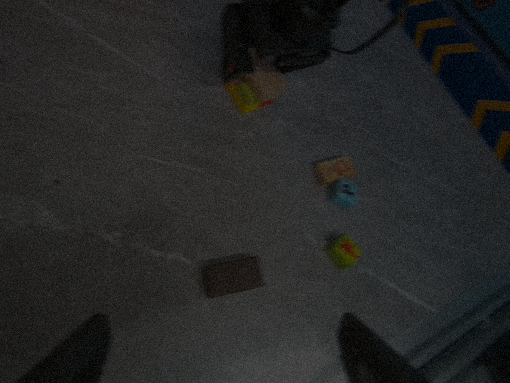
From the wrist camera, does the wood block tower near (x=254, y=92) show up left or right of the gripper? right
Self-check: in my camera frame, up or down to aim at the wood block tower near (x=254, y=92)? up
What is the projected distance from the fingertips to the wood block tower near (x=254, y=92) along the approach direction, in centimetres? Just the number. 28.4
